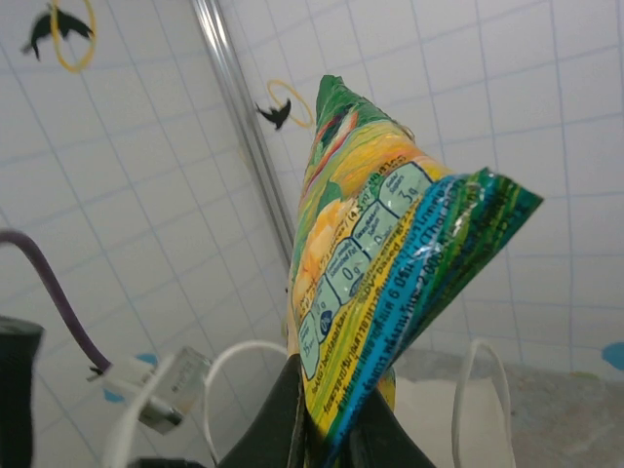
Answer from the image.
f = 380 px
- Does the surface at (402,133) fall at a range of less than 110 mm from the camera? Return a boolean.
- true
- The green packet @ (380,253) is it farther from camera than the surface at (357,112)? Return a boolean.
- false
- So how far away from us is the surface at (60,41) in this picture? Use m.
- 0.491 m
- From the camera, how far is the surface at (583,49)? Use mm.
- 419 mm
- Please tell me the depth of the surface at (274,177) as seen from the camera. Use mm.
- 749 mm
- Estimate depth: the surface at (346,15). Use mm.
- 544 mm
